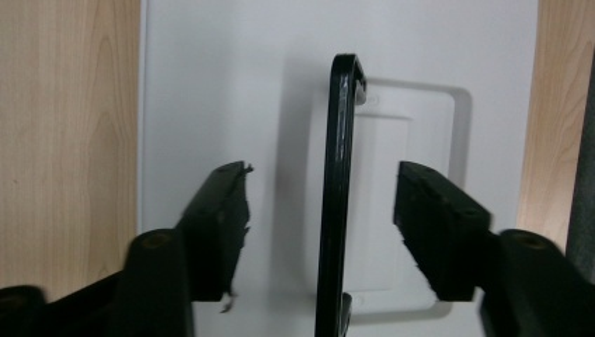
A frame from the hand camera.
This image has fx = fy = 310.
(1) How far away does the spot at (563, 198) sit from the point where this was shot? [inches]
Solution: Roughly 12.9in.
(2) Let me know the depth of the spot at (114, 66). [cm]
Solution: Close to 24.2cm.
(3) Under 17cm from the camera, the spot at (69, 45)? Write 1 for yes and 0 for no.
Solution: 0
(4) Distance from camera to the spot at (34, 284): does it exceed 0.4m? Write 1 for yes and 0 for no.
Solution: 0
